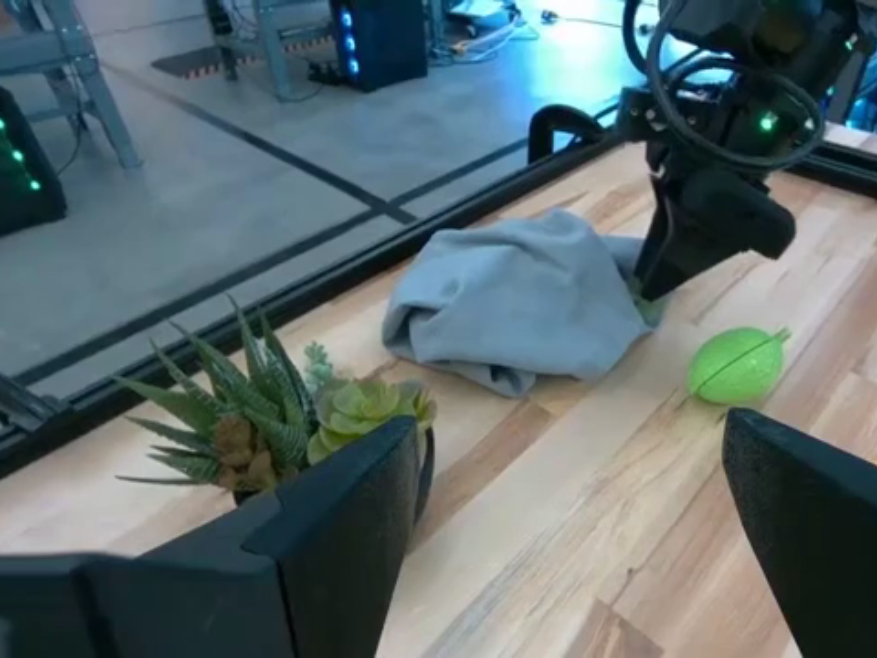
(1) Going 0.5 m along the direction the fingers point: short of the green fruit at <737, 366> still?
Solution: no
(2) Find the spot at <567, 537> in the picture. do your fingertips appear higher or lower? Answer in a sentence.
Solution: In the picture, the fingertips appear higher than the spot at <567, 537>.
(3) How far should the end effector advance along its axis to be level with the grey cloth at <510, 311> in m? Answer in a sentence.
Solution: The forward distance from the fingertips along the gripper's axis to the grey cloth at <510, 311> is 0.296 m.
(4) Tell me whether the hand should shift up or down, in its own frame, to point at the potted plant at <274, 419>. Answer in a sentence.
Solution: To aim directly at the potted plant at <274, 419>, the end effector must shift, in its own frame, down.
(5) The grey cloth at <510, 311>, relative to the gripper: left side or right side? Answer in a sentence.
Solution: Relative to my fingers, the grey cloth at <510, 311> is on my left.
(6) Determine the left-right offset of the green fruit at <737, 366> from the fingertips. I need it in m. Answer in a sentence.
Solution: Laterally, the green fruit at <737, 366> lies away from the gripper tips by 0.135 m to the right.
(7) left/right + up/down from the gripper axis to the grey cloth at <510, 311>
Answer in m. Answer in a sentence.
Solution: The sideways and vertical offset from the gripper's axis to the grey cloth at <510, 311> is 0.014 m to the left and 0.070 m down.
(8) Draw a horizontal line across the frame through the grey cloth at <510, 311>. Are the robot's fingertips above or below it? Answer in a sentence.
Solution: The robot's fingertips appear below the grey cloth at <510, 311> in the frame.
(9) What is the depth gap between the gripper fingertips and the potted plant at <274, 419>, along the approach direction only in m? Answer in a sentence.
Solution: Moving straight along its axis, the tool tip reaches the level of the potted plant at <274, 419> after 0.151 m.
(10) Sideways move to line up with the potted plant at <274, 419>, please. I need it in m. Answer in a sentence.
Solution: Measured sideways from the fingers, the position of the potted plant at <274, 419> is 0.124 m to the left.
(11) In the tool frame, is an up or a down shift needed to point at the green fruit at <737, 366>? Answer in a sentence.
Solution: In gripper coordinates, pointing straight at the green fruit at <737, 366> requires the gripper to move down.
